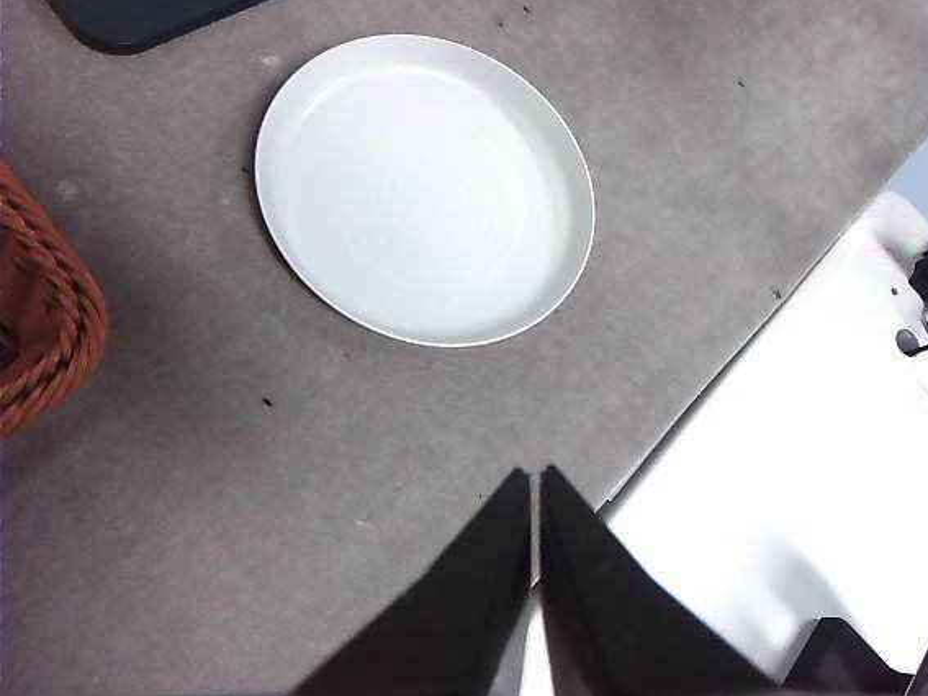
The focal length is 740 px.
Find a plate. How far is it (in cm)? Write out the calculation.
Pixel: (427, 190)
Endpoints: (267, 112), (582, 269)
Size in the image = √((582 - 267)² + (269 - 112)²) = 352 px
True size ≈ 18.8 cm
Depth = focal length · true size / size in the image = 740 · 18.8 / 352 = 39.5 cm
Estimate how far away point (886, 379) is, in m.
0.499
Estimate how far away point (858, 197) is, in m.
0.549
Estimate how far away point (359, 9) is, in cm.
44.4
